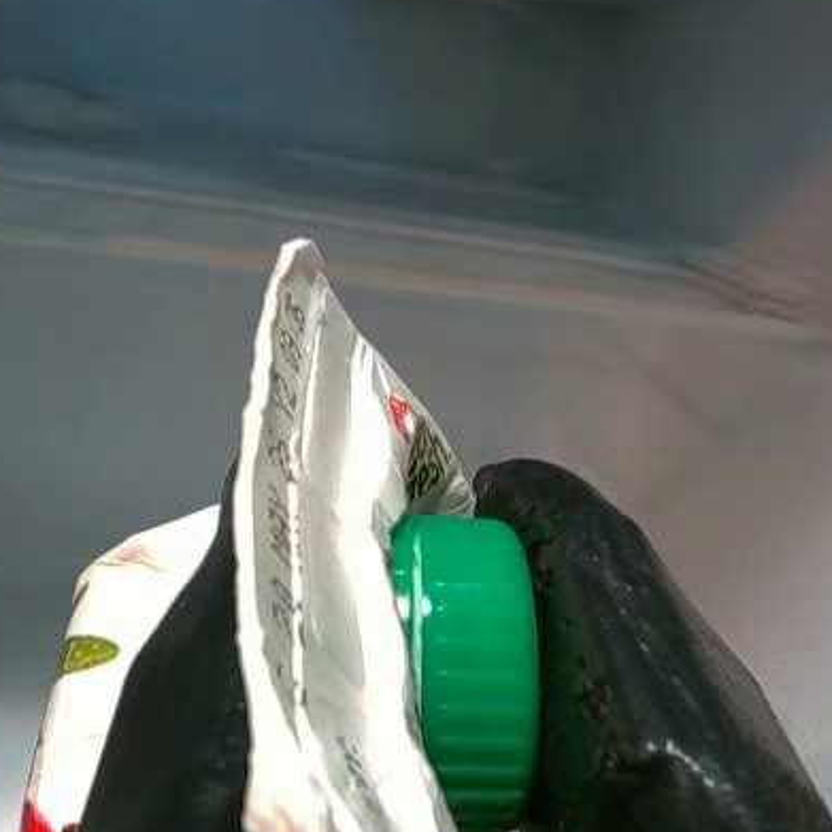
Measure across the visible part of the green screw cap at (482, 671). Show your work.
Real span ≈ 1.0 cm
Edge pixels: (416, 684), (539, 661)
Span in the image = sqrt((539 - 416)^2 + (684 - 661)^2) = 125 px
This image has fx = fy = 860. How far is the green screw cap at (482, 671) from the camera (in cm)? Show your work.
Depth = focal length * real span / span in the image = 860 * 1.0 / 125 = 6.9 cm
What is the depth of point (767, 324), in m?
0.285
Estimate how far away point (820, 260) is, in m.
0.273
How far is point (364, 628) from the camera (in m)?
0.067
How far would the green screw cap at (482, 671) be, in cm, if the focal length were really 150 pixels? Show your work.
Depth = focal length * real span / span in the image = 150 * 1.0 / 125 = 1.2 cm
